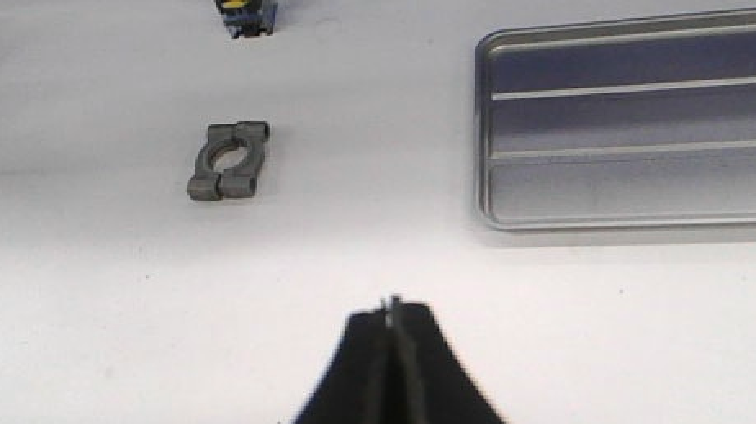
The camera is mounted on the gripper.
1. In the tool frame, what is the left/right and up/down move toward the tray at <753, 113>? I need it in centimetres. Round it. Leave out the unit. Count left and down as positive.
[-19, 6]
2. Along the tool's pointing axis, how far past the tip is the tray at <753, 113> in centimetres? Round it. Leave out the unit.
31
